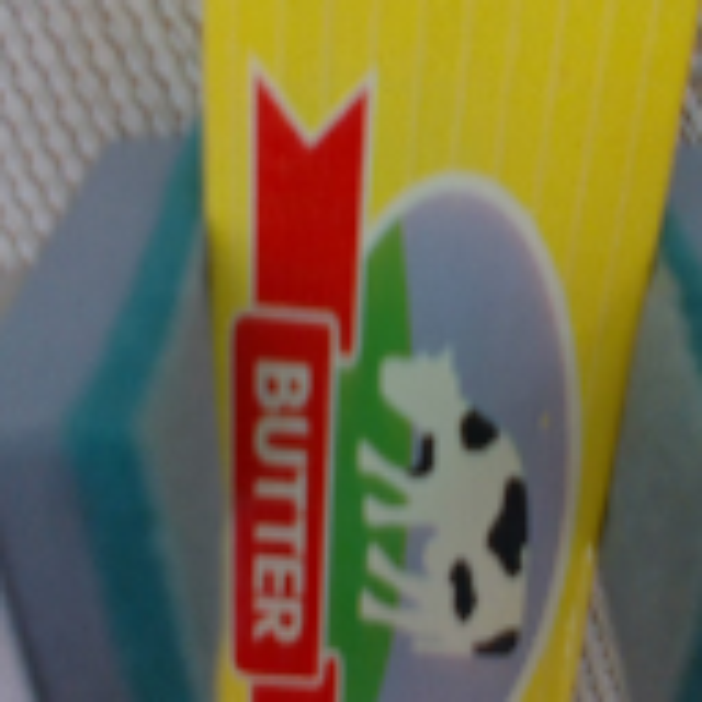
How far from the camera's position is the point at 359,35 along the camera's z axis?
0.184 feet
